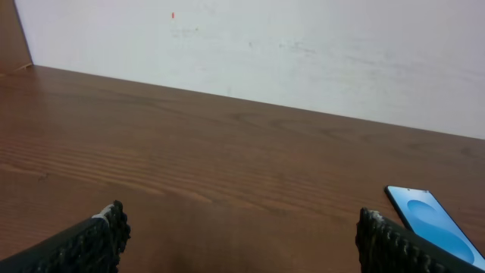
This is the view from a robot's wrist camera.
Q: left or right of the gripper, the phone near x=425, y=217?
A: right
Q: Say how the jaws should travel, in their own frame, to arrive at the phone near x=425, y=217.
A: right: 253 mm, down: 178 mm, forward: 186 mm
